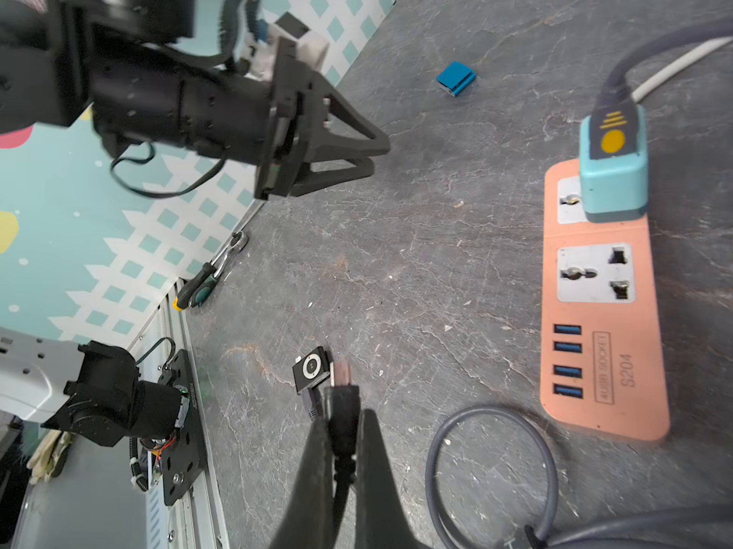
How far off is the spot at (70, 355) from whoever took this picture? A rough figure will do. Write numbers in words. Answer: twelve inches
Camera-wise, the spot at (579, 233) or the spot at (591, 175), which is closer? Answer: the spot at (591, 175)
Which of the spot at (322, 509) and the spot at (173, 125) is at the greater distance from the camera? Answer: the spot at (173, 125)
